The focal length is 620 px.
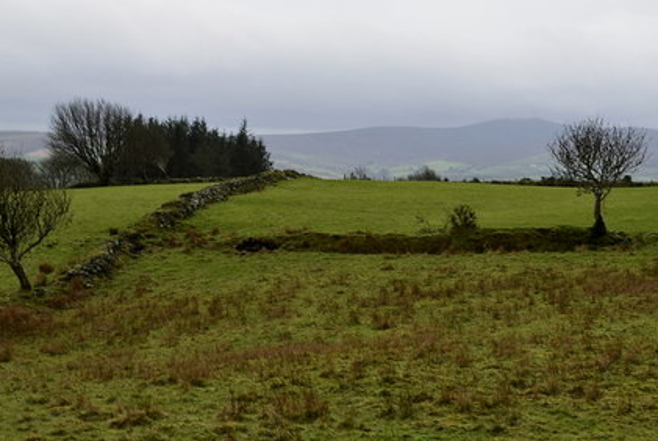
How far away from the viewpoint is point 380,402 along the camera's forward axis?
14.3 meters

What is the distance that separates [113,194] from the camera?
62.1m

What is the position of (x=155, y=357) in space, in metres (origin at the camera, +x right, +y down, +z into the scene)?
(-5.76, 4.54, 20.86)

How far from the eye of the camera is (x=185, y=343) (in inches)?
896

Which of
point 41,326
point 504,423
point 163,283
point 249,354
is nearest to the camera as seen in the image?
point 504,423

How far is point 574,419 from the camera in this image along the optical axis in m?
12.7

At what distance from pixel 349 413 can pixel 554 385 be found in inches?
192

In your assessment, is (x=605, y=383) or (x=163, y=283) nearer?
(x=605, y=383)

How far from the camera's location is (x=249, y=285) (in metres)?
32.0

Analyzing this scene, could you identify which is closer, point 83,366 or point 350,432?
point 350,432

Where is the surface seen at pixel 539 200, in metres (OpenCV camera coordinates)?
(19.55, -1.81, 57.62)

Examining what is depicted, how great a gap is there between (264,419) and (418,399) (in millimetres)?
3497

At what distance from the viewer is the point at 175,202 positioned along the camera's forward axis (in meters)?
51.1

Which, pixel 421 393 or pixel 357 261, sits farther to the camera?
pixel 357 261

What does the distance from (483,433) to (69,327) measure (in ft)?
65.9

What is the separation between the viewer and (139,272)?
36.5 m

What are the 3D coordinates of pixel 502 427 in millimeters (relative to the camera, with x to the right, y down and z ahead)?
(3444, 4109, 12416)

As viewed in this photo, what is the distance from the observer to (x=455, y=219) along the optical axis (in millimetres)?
41462

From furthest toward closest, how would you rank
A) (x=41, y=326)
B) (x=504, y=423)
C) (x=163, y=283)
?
(x=163, y=283) → (x=41, y=326) → (x=504, y=423)

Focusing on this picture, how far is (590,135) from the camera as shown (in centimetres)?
3800

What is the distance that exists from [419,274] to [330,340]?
12.2 metres

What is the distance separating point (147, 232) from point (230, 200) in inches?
568

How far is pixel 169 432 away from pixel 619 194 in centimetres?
5548
